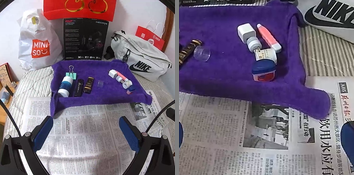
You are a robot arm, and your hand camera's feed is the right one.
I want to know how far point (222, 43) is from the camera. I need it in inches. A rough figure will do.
approximately 14in
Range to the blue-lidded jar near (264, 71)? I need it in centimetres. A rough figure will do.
approximately 27cm
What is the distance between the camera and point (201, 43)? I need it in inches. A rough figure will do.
approximately 14in
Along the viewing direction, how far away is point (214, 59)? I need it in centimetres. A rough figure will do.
approximately 33cm
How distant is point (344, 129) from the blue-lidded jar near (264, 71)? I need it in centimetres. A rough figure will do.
approximately 18cm
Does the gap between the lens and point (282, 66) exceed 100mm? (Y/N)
Y
